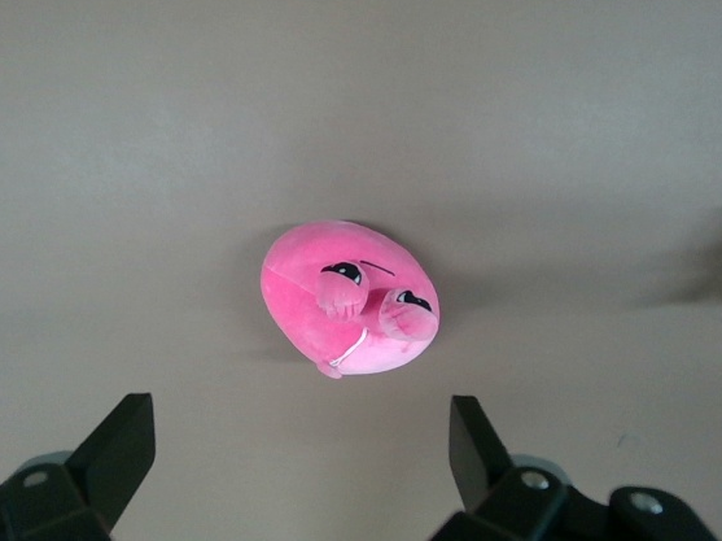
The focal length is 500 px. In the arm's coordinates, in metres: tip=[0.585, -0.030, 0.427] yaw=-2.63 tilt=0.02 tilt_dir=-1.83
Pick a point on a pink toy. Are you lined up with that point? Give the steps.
Pink toy: at (348, 293)
Spot straight below the gripper: (316, 290)
Gap right in the image ≈ 0.025 m
Gap up in the image ≈ -0.002 m
Image right, in the arm's axes = (cos(yaw), sin(yaw)) = (cos(-2.63), sin(-2.63)) = (-0.872, -0.490)
Image up, in the arm's axes = (-sin(yaw), cos(yaw)) = (0.490, -0.872)
Move = gap right × image right + gap up × image up = 0.025 × (-0.872, -0.490) + (-0.002) × (0.490, -0.872) = (-0.023, -0.011) m
Goal = tip + move = (0.585, -0.030) + (-0.023, -0.011) = (0.562, -0.041) m
Distance to move = √((-0.023)² + (-0.011)²) = 0.025 m
Lined up (within 0.02 m)? 0.025 ≥ 0.02, so no
